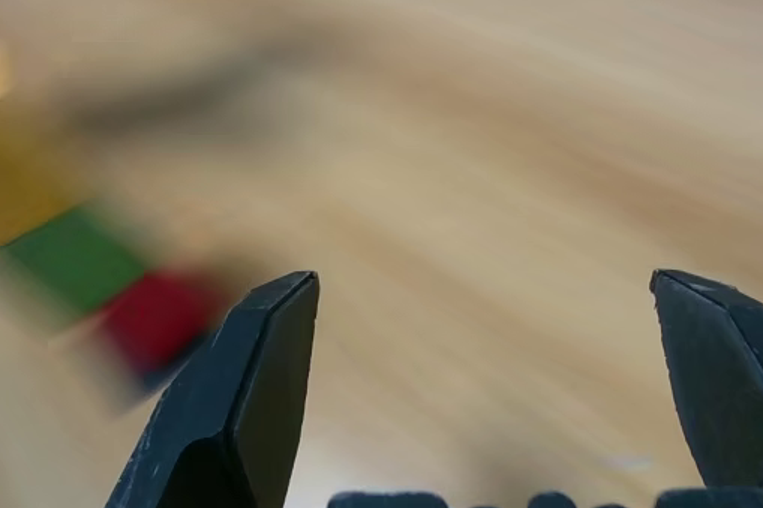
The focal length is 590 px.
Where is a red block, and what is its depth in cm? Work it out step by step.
Pixel: (164, 313)
Endpoints: (119, 348), (203, 283)
Apparent size = sqrt((203 - 119)^2 + (348 - 283)^2) = 106 px
Real size ≈ 4.3 cm
Depth = focal length * real size / apparent size = 590 * 4.3 / 106 = 23.9 cm
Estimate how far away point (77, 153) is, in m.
0.35
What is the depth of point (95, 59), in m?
0.42
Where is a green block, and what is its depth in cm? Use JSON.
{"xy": [53, 258], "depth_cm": 21.2}
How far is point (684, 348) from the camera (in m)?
0.11
